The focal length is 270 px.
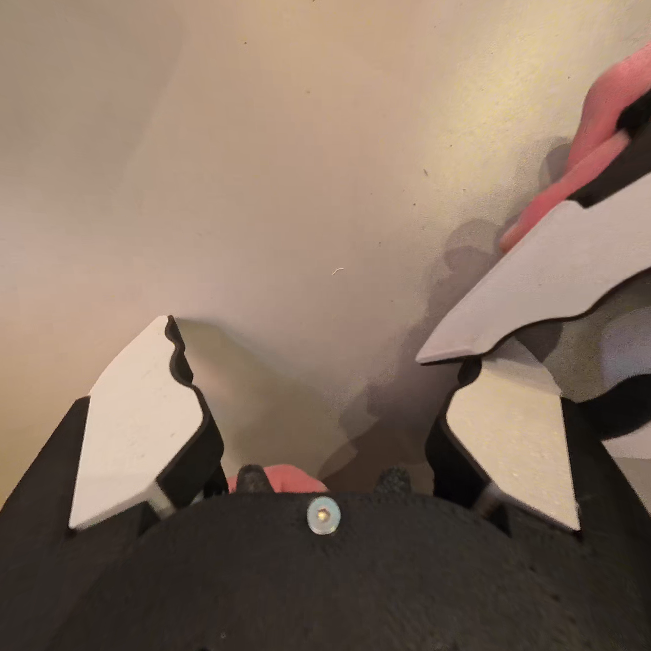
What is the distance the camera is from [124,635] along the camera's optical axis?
0.037m

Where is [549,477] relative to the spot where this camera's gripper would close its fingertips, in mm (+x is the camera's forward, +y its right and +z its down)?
(-85, 47, 43)

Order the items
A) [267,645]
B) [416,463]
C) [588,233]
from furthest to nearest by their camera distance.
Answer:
[416,463]
[588,233]
[267,645]

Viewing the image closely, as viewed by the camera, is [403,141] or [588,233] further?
[403,141]

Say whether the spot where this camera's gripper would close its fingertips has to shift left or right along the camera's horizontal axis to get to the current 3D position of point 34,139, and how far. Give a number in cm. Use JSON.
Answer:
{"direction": "left", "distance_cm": 14.6}

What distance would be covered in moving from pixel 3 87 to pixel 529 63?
0.265 metres

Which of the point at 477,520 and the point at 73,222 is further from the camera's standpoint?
the point at 73,222

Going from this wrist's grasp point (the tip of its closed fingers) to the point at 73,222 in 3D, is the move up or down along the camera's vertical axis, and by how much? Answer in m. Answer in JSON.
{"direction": "up", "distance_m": 0.040}

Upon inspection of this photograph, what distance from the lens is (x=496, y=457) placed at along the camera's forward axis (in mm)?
62

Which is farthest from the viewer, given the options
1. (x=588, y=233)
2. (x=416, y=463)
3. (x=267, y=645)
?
(x=416, y=463)

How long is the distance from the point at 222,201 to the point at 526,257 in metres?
0.130

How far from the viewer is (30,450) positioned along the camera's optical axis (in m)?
0.131

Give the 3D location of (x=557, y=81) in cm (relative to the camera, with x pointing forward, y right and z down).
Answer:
(13.7, 11.7, -12.2)

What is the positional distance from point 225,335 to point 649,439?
0.493 feet

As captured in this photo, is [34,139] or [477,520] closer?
[477,520]

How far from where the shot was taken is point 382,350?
133 millimetres

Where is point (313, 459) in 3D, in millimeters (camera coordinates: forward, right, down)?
(131, -6, 64)

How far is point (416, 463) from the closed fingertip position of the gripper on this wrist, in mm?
89

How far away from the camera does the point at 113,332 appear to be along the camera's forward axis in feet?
0.438

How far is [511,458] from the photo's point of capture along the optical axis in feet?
0.202

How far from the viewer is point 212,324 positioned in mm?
134

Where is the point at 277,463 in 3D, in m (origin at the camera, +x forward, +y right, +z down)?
(0.131, -0.023, 0.066)

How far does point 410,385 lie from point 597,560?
0.087 metres

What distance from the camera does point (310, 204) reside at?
0.446ft

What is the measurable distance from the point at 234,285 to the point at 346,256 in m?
0.057

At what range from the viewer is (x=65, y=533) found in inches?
1.97

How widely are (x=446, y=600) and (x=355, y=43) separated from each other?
0.682 ft
